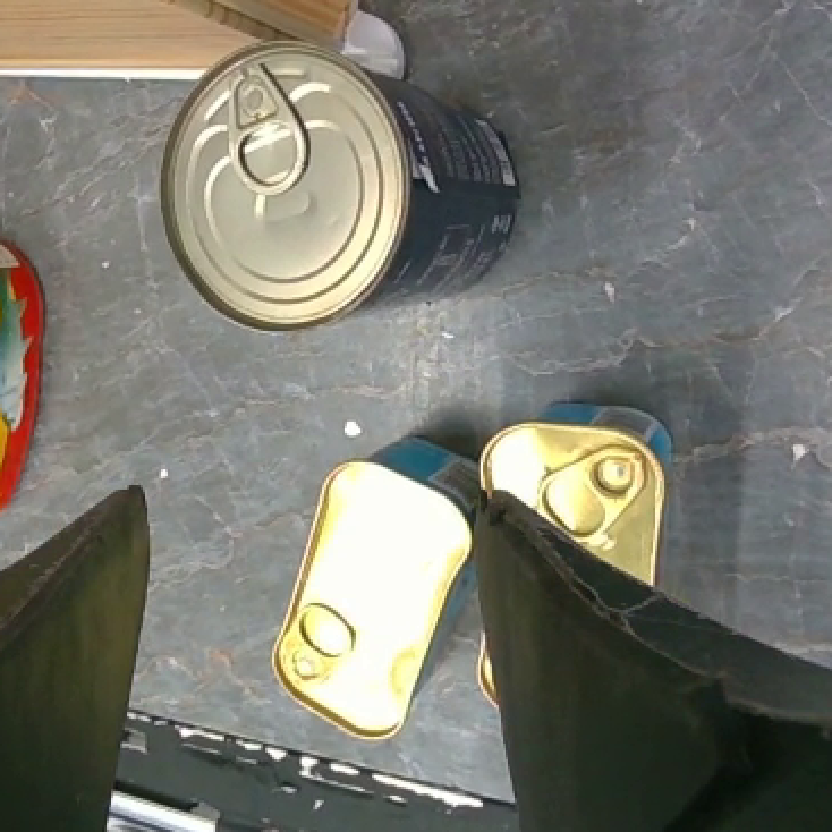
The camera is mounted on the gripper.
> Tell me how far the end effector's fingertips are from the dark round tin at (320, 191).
Around 10.8 cm
